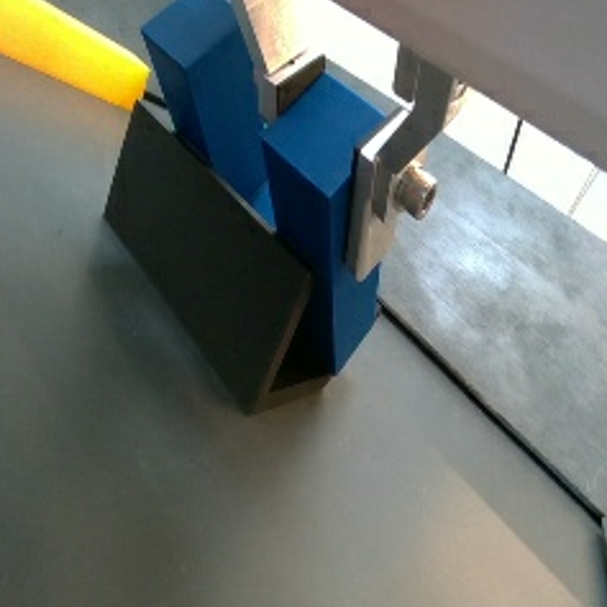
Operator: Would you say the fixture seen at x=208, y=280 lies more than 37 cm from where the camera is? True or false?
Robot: false
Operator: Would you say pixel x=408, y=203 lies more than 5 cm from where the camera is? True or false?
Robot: true
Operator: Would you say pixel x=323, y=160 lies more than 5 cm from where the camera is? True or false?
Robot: true
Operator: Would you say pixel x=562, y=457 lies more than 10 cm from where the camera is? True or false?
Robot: true
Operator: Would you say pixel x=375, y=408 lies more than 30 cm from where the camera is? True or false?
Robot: false
